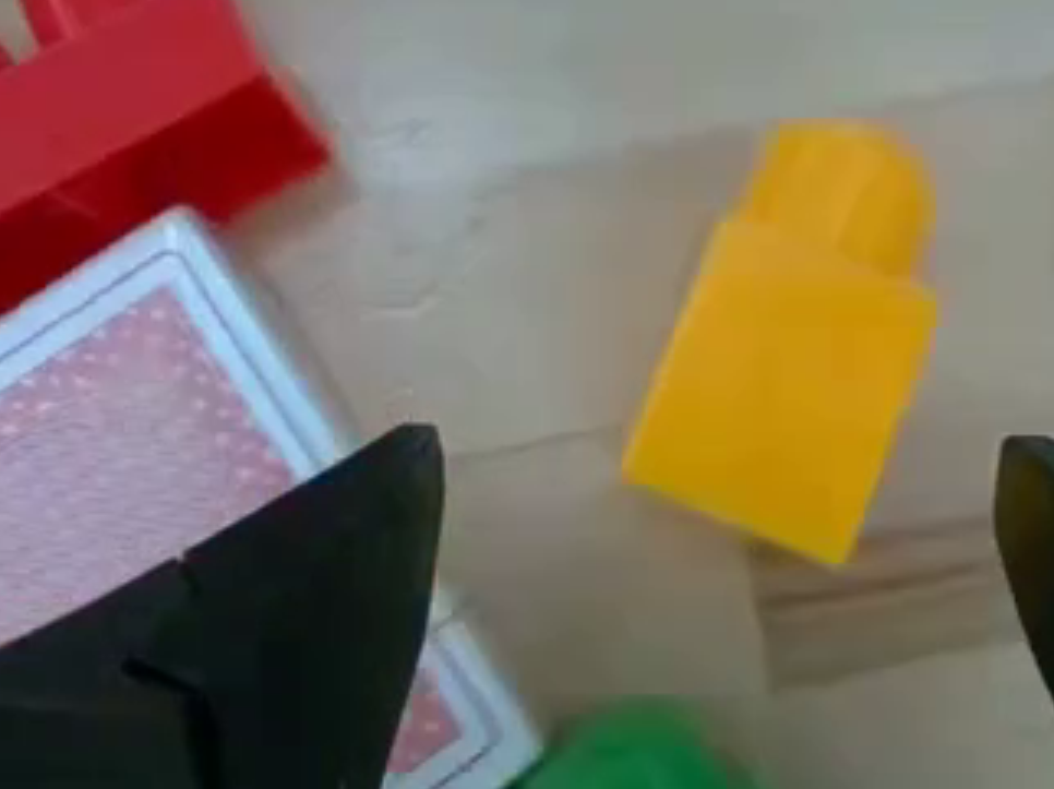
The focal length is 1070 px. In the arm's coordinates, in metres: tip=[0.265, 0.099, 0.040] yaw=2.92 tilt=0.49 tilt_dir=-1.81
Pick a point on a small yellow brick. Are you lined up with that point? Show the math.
Small yellow brick: pixel (787, 374)
Spot straight below the gripper: (705, 464)
Error right in the image ~ 0.010 m
Error up in the image ~ 0.010 m
Image right, in the arm's axes = (cos(yaw), sin(yaw)) = (cos(2.92), sin(2.92)) = (-0.976, 0.220)
Image up, in the arm's axes = (-sin(yaw), cos(yaw)) = (-0.220, -0.976)
Move = error right * image right + error up * image up = 0.010 * (-0.976, 0.220) + 0.010 * (-0.220, -0.976) = (-0.012, -0.008) m
Goal = tip + move = (0.265, 0.099) + (-0.012, -0.008) = (0.253, 0.091) m
Distance to move = sqrt((-0.012)**2 + (-0.008)**2) = 0.014 m
Lined up (within 0.02 m)? 0.014 < 0.02, so yes
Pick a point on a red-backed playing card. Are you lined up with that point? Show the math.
Red-backed playing card: pixel (70, 486)
Spot straight below the gripper: (705, 464)
Error right in the image ~ -0.084 m
Error up in the image ~ -0.004 m
Image right, in the arm's axes = (cos(yaw), sin(yaw)) = (cos(2.92), sin(2.92)) = (-0.976, 0.220)
Image up, in the arm's axes = (-sin(yaw), cos(yaw)) = (-0.220, -0.976)
Move = error right * image right + error up * image up = -0.084 * (-0.976, 0.220) + (-0.004) * (-0.220, -0.976) = (0.083, -0.015) m
Goal = tip + move = (0.265, 0.099) + (0.083, -0.015) = (0.348, 0.084) m
Distance to move = sqrt(0.083**2 + (-0.015)**2) = 0.084 m
Lined up (within 0.02 m)? 0.084 >= 0.02, so no
